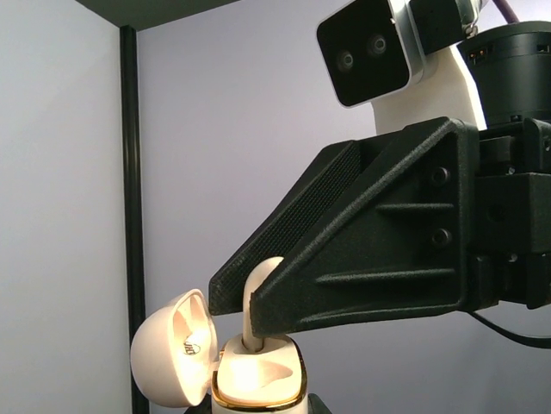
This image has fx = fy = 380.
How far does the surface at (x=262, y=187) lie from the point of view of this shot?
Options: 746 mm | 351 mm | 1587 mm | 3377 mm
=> 746 mm
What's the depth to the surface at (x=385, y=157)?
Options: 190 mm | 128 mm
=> 128 mm
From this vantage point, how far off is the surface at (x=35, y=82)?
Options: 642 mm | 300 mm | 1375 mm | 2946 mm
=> 642 mm
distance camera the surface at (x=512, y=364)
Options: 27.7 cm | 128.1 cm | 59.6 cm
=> 59.6 cm
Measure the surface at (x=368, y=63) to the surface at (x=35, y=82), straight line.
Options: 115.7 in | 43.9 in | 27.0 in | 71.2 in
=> 27.0 in
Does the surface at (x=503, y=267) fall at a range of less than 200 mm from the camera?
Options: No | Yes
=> Yes
